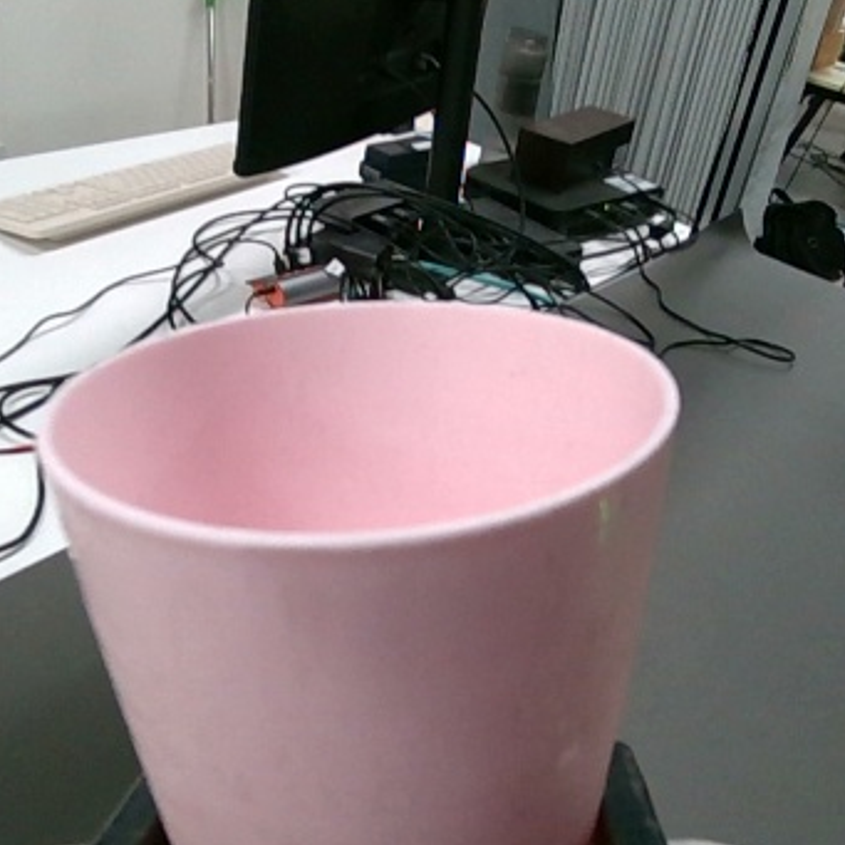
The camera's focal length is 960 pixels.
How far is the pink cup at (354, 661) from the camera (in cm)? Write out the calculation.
Actual size ≈ 5.7 cm
Endpoints: (92, 618), (620, 706)
Size in pixels = √((620 - 92)² + (706 - 618)²) = 535 px
Depth = focal length × actual size / size in pixels = 960 × 5.7 / 535 = 10.2 cm
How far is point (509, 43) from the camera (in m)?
1.425
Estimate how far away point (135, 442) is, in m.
0.117
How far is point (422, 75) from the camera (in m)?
1.104
